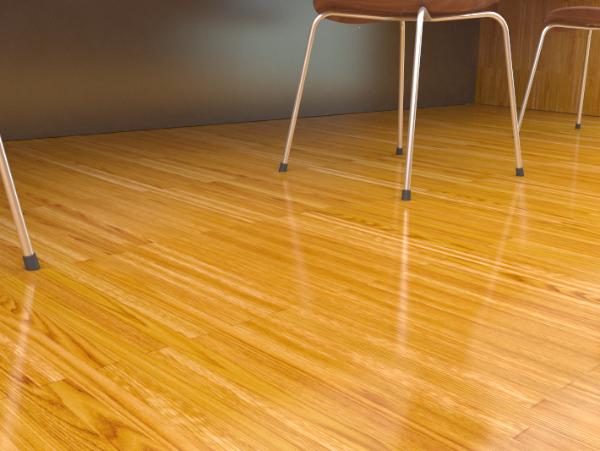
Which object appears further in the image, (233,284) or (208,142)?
(208,142)

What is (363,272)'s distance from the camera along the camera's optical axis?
999 mm

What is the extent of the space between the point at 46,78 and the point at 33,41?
100mm

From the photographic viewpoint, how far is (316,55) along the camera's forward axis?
106 inches

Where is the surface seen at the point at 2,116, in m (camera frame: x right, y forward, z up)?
(-0.78, 1.99, 0.29)

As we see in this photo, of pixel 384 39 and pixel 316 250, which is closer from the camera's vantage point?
pixel 316 250

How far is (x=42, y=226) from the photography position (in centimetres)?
119

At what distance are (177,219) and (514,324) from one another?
62cm

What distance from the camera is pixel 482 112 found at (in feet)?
9.94

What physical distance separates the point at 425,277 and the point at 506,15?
256 centimetres

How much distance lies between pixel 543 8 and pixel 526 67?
0.26 metres

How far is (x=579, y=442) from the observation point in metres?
0.59

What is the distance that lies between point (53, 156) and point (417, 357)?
1302mm

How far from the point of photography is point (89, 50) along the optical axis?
6.93 feet

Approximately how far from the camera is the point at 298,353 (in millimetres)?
749

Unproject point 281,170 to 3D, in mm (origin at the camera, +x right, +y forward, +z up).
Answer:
(-40, 1677, 123)

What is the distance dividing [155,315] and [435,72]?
2.57 metres

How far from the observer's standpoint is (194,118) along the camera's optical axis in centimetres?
240

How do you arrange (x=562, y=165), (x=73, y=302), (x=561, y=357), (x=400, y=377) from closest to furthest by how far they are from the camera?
(x=400, y=377) < (x=561, y=357) < (x=73, y=302) < (x=562, y=165)

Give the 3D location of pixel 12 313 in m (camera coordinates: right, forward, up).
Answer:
(-0.31, 0.84, -0.10)

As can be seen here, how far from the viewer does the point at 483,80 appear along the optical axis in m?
3.37

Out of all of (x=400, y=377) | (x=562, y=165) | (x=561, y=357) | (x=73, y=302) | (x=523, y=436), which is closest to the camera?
(x=523, y=436)

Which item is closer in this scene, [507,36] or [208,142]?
[507,36]
